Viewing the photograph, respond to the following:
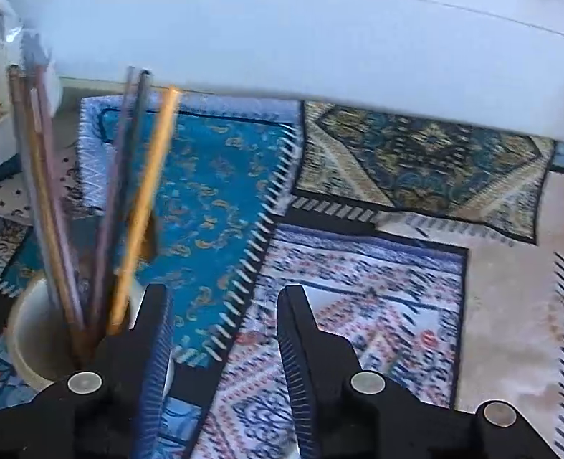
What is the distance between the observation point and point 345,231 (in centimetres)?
37.9

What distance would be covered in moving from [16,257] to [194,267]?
178 mm

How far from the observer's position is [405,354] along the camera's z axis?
0.32m

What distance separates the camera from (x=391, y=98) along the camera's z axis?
37.2cm

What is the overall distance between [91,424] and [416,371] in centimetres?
27.9

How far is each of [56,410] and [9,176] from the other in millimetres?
411

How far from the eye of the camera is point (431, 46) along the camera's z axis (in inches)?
12.53

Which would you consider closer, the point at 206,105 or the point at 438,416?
the point at 438,416

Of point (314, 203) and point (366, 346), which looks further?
point (314, 203)

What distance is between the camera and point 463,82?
0.34 meters

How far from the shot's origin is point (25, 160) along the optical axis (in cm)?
22.3

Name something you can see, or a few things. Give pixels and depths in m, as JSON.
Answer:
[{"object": "cup", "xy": [36, 342], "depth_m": 0.244}]

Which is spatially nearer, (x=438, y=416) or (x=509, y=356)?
(x=438, y=416)

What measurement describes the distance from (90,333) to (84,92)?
0.31 metres

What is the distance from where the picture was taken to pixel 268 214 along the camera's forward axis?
0.39m

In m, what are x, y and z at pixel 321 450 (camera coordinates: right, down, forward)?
(0.008, 0.039, 0.072)

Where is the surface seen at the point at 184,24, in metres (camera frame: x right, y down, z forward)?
(-0.085, -0.185, 0.362)

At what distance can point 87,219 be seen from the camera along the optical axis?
0.39m
